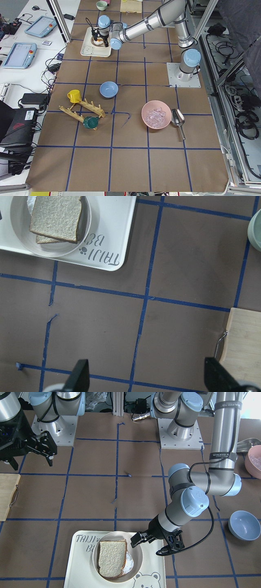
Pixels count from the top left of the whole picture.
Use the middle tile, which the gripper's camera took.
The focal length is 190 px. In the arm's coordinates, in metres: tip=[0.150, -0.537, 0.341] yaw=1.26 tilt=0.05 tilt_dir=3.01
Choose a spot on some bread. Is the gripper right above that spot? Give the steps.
Bread: pixel (57, 212)
Spot straight below the gripper: (137, 310)
Offset right in the image ≈ -0.184 m
Offset up in the image ≈ 0.238 m
Image right, in the arm's axes = (cos(yaw), sin(yaw)) = (cos(1.26), sin(1.26)) = (0.306, 0.952)
Image up, in the arm's axes = (-sin(yaw), cos(yaw)) = (-0.952, 0.306)
Move = offset right * image right + offset up * image up = -0.184 * (0.306, 0.952) + 0.238 * (-0.952, 0.306) = (-0.283, -0.102) m
New position = tip + move = (0.150, -0.537) + (-0.283, -0.102) = (-0.133, -0.639) m
Distance to move = sqrt((-0.283)^2 + (-0.102)^2) = 0.301 m
Lined up (within 0.02 m)? 0.301 >= 0.02, so no
